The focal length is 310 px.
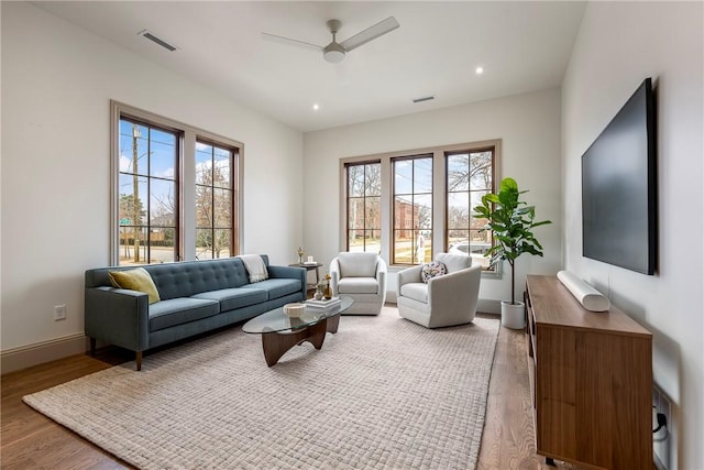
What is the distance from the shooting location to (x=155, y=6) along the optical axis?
263 cm

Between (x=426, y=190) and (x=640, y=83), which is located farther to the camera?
(x=426, y=190)

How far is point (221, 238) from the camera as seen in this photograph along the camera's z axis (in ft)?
14.8

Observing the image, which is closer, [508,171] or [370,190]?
[508,171]

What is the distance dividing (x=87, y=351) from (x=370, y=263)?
11.0 ft

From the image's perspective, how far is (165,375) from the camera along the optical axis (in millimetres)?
2463

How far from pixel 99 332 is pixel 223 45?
9.75ft

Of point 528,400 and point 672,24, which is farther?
point 528,400

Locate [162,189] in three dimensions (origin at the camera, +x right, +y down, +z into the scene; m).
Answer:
(-2.28, -0.54, 3.78)

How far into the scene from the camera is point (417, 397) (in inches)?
84.5

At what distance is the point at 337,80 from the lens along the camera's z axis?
155 inches

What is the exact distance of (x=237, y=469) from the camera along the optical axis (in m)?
1.50

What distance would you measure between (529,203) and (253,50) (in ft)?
12.7

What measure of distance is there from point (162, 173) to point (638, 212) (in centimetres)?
435

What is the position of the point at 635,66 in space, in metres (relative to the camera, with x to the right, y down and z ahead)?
(1.53, -0.91, 1.70)

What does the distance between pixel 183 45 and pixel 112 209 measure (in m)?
1.81

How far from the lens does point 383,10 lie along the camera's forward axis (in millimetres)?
2656

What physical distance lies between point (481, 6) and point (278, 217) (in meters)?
3.99

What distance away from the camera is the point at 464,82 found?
3.96 metres

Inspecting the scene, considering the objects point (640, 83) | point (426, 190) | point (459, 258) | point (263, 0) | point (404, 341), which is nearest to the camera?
point (640, 83)

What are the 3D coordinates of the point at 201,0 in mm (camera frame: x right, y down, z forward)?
(-1221, -1905, 2559)

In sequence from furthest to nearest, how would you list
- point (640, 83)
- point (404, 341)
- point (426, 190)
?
point (426, 190)
point (404, 341)
point (640, 83)

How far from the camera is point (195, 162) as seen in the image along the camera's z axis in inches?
160
